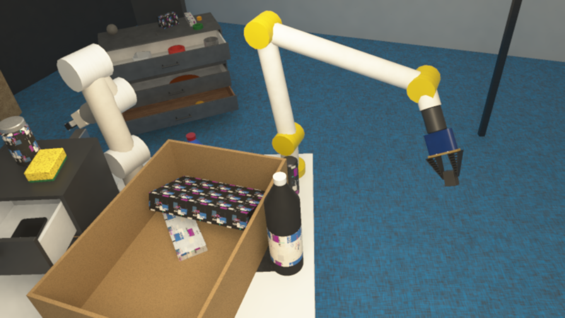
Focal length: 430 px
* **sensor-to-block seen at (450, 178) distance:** 1.20m.
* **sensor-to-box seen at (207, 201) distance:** 1.21m.
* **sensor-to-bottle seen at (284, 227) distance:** 1.03m.
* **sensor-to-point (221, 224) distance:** 1.19m.
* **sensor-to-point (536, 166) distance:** 2.44m.
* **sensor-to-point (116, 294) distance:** 1.13m.
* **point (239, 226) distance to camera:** 1.17m.
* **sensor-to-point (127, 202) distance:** 1.22m.
